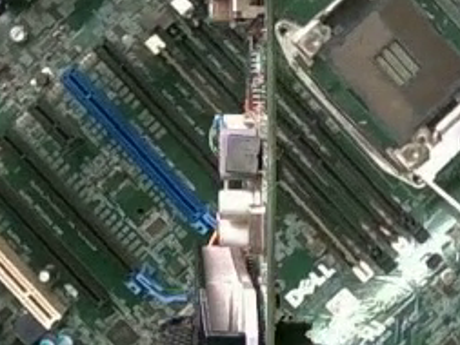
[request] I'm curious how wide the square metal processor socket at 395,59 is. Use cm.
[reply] 5.9 centimetres
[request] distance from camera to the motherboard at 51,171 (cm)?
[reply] 33.4 centimetres
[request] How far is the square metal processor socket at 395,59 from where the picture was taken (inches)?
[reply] 13.2 inches
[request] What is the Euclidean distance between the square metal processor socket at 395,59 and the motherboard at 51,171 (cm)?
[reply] 16.9 centimetres
